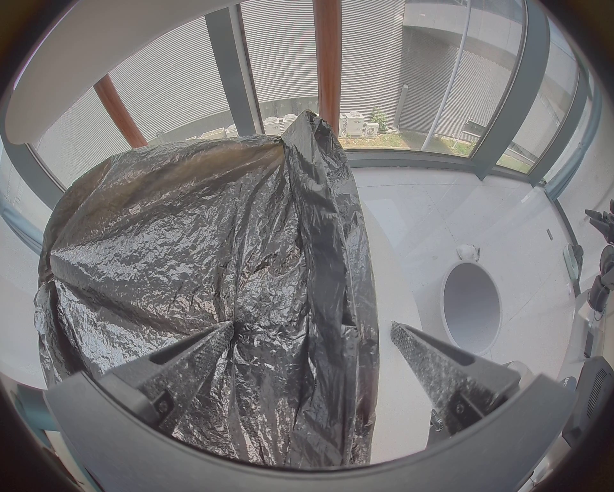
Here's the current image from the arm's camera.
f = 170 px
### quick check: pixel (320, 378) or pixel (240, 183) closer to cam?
Pixel (320, 378)

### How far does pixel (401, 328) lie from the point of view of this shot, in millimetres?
80 millimeters

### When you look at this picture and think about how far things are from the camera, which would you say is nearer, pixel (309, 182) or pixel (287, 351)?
Pixel (287, 351)

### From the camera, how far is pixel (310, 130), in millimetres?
113 millimeters

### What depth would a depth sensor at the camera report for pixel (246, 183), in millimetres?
123 millimeters

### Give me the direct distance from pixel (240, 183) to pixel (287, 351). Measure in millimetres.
122 millimeters

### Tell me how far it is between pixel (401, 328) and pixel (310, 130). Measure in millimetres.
148 millimeters

